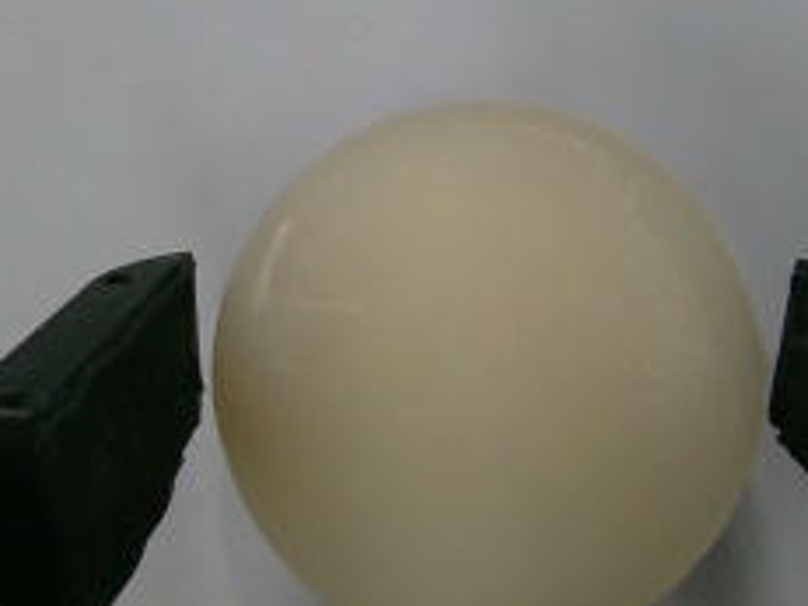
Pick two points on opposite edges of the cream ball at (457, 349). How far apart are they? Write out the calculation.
Real size ≈ 5.7 cm
Edges: (292, 183), (685, 577)
Apparent size = sqrt((685 - 292)^2 + (577 - 183)^2) = 556 px
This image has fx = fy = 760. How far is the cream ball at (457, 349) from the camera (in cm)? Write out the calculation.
Distance from the camera = focal length * real size / apparent size = 760 * 5.7 / 556 = 7.8 cm
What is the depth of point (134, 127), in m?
0.128
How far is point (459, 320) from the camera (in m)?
0.074
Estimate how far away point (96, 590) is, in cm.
6.8
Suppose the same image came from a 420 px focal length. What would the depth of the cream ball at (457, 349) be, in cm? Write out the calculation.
Distance from the camera = focal length * real size / apparent size = 420 * 5.7 / 556 = 4.3 cm
